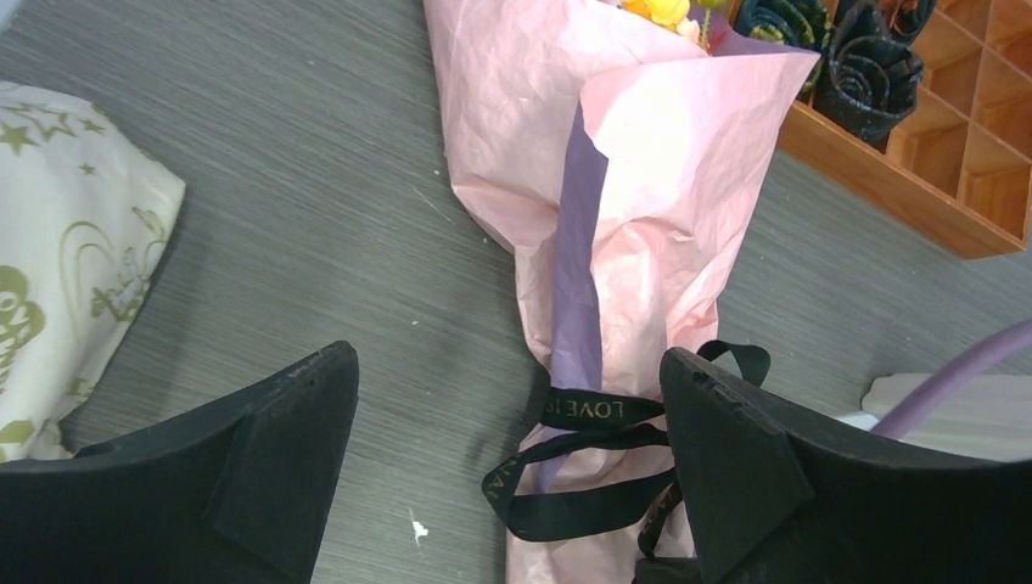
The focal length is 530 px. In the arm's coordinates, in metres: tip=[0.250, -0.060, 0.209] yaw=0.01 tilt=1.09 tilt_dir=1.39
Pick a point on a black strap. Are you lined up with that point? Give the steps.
Black strap: pixel (556, 516)
Spot straight below the gripper: (406, 377)
Offset right in the image ≈ 0.075 m
Offset up in the image ≈ -0.077 m
Image right, in the arm's axes = (cos(yaw), sin(yaw)) = (cos(0.01), sin(0.01)) = (1.000, 0.010)
Image up, in the arm's axes = (-sin(yaw), cos(yaw)) = (-0.010, 1.000)
Move = offset right × image right + offset up × image up = 0.075 × (1.000, 0.010) + (-0.077) × (-0.010, 1.000) = (0.076, -0.076) m
Goal = tip + move = (0.250, -0.060) + (0.076, -0.076) = (0.326, -0.136) m
Distance to move = √(0.076² + (-0.076)²) = 0.107 m
Lined up (within 0.02 m)? 0.107 ≥ 0.02, so no
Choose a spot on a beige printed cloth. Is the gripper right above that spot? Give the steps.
Beige printed cloth: pixel (91, 200)
Spot straight below the gripper: (406, 377)
Offset right in the image ≈ -0.151 m
Offset up in the image ≈ 0.075 m
Image right, in the arm's axes = (cos(yaw), sin(yaw)) = (cos(0.01), sin(0.01)) = (1.000, 0.010)
Image up, in the arm's axes = (-sin(yaw), cos(yaw)) = (-0.010, 1.000)
Move = offset right × image right + offset up × image up = -0.151 × (1.000, 0.010) + 0.075 × (-0.010, 1.000) = (-0.152, 0.073) m
Goal = tip + move = (0.250, -0.060) + (-0.152, 0.073) = (0.098, 0.013) m
Distance to move = √((-0.152)² + 0.073²) = 0.169 m
Lined up (within 0.02 m)? 0.169 ≥ 0.02, so no
